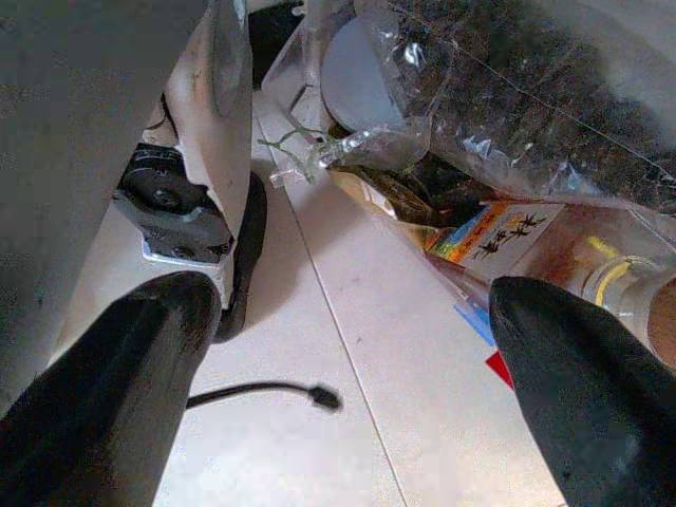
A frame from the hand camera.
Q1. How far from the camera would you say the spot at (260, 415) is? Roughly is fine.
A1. 55 centimeters

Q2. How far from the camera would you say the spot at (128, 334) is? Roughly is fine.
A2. 7 centimeters

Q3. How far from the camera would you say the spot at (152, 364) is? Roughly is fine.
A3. 7 centimeters

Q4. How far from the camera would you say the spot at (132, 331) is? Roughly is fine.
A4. 7 centimeters

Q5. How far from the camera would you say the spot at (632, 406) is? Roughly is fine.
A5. 6 centimeters

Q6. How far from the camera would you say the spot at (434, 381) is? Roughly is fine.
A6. 55 centimeters

